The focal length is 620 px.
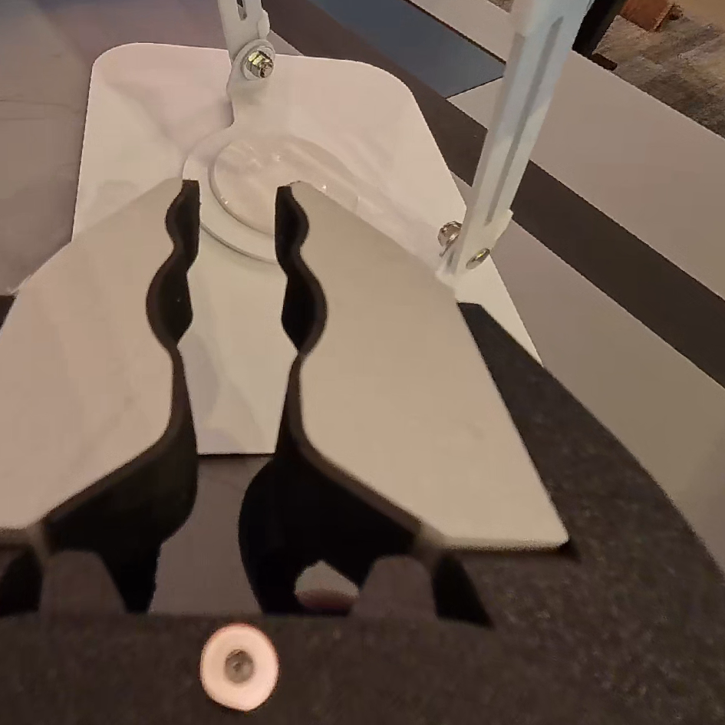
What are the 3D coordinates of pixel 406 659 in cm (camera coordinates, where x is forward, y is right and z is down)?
(5.7, 0.2, 2.3)

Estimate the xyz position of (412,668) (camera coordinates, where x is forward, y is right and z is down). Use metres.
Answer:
(0.057, 0.003, 0.023)

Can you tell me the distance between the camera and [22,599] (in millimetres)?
63

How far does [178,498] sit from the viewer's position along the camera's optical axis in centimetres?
7.8

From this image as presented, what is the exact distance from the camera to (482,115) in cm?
33.9

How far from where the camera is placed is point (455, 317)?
0.312 ft

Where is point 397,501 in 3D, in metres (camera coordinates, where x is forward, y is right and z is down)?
(0.072, 0.003, 0.014)

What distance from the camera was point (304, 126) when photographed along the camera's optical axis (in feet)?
0.907

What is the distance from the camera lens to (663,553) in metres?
0.074

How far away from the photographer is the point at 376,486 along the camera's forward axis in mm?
73

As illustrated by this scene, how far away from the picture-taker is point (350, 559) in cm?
8.0

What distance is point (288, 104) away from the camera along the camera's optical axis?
283 mm
